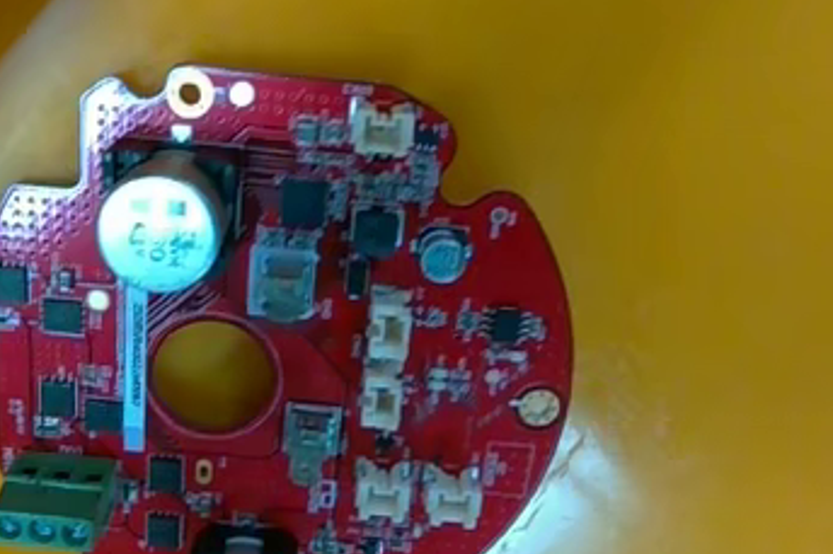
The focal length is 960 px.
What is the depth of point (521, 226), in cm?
13.4
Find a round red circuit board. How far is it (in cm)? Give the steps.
Pixel: (456, 347)
Edges: (5, 198), (524, 510)
Size in pixels = √((524 - 5)² + (510 - 198)²) = 606 px
Actual size ≈ 9.2 cm
Depth = focal length × actual size / size in pixels = 960 × 9.2 / 606 = 14.6 cm
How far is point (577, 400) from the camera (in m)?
0.164
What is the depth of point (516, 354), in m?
0.140
